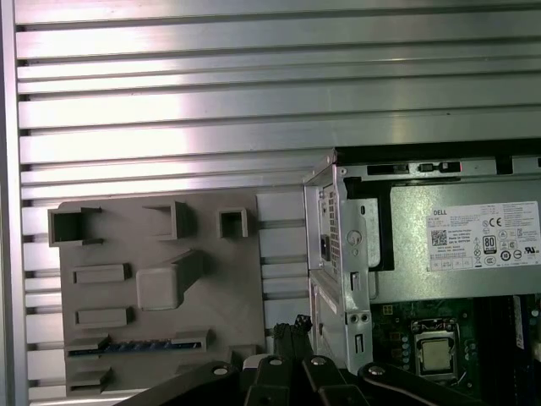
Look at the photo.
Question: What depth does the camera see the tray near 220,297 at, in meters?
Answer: About 0.366 meters.

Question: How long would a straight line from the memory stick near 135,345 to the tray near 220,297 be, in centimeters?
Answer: About 10.1 centimeters.

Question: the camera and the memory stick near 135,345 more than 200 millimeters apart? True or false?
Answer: True.

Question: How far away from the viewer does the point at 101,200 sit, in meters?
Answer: About 0.367 meters.

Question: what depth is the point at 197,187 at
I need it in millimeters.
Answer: About 375 millimeters.

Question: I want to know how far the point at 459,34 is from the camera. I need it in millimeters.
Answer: About 387 millimeters.

